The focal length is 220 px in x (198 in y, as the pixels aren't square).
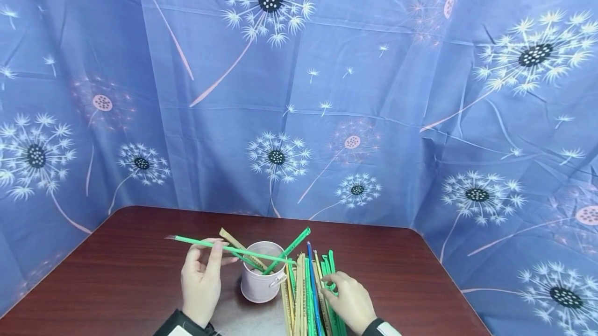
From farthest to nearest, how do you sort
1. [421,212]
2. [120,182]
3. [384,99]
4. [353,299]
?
[421,212] → [120,182] → [384,99] → [353,299]

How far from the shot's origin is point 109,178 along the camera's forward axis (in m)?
0.616

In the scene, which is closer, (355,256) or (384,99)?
(384,99)

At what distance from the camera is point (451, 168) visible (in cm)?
59.9

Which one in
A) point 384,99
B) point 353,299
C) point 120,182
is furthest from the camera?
point 120,182

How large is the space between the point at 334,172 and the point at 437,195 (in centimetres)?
32.2

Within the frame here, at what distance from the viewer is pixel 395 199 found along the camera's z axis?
0.711 m

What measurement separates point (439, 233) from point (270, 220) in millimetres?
544

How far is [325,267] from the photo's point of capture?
0.596m

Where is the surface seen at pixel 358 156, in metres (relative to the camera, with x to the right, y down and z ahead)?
(0.173, -0.034, 0.616)

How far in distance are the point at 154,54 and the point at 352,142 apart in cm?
48.5

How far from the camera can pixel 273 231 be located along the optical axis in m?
0.660

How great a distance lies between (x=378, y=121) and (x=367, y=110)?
0.134 ft

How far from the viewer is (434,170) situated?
2.114 feet

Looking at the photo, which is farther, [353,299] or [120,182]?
[120,182]

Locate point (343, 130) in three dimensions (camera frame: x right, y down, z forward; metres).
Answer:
(0.122, -0.107, 0.569)

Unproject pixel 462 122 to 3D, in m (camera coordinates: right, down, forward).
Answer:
(0.413, -0.123, 0.552)

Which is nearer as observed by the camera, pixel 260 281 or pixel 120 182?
pixel 260 281

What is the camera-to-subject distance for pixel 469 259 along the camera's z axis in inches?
23.02

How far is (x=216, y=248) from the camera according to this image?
353 mm

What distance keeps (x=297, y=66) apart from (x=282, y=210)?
0.473 m

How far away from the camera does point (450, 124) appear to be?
0.574m

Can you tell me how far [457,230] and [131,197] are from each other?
3.156ft
